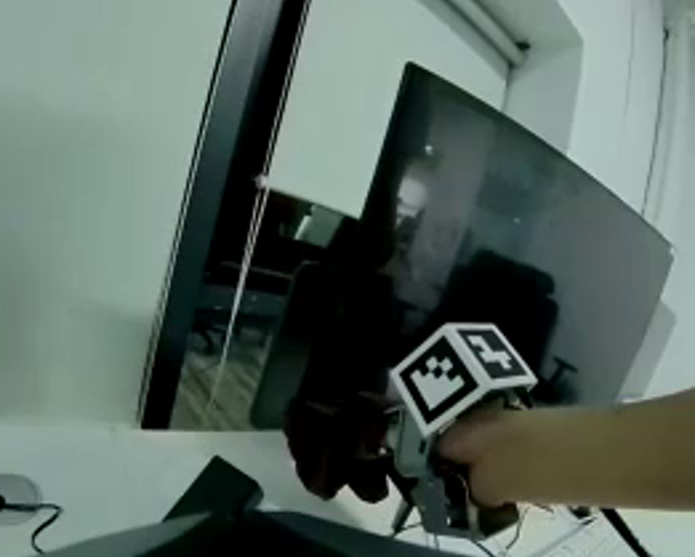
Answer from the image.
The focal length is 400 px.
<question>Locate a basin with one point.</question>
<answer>I don't see the basin anywhere in the frame.</answer>
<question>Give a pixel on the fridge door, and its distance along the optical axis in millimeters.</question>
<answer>The camera can't see the fridge door from here.</answer>
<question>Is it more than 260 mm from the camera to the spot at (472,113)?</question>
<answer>Yes</answer>
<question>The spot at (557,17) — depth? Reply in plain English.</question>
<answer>Estimated at 966 mm.</answer>
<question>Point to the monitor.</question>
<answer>(528,243)</answer>
